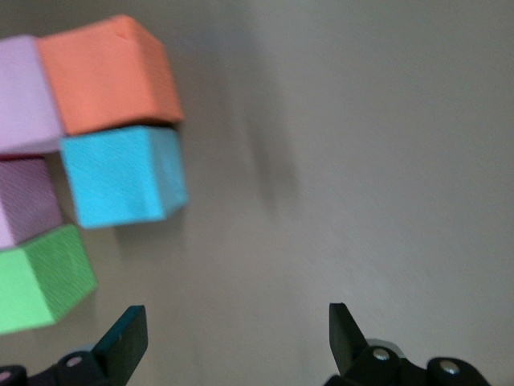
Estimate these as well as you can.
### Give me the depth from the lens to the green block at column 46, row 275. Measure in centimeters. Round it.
That's 22 centimeters.

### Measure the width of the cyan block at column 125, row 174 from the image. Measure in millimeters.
Around 78 millimeters across.

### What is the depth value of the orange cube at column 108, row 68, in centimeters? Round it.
I'd say 19 centimeters.

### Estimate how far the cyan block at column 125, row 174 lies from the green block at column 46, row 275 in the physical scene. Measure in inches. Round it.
About 4 inches.

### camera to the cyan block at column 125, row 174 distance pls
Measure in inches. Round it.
8 inches, roughly.

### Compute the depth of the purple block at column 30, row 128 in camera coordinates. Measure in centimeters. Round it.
Roughly 20 centimeters from the viewpoint.

